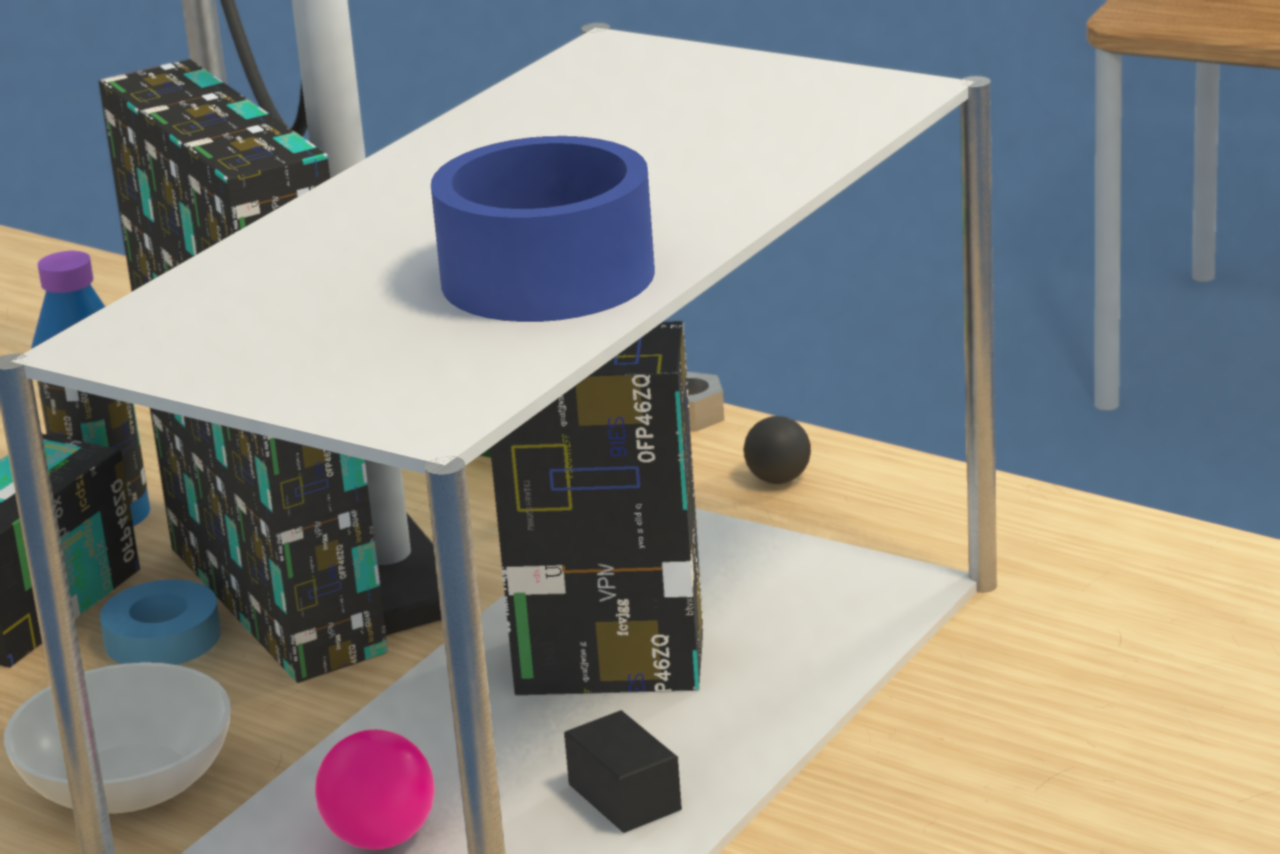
**Camera-to-block at (623, 771) range? Give it in meters. A rough figure will do.**
1.4

**What's the distance to the spot at (630, 717) from the camera position? Give it in meters. A rough figure will do.**
1.4

**distance the spot at (403, 229) and the box at (604, 531)
Give it in meters. A rough figure will do.**
0.2

**Determine whether the bowl at (134, 734) is positioned at a distance of less than 0.7 m from the camera. (Y/N)**
N

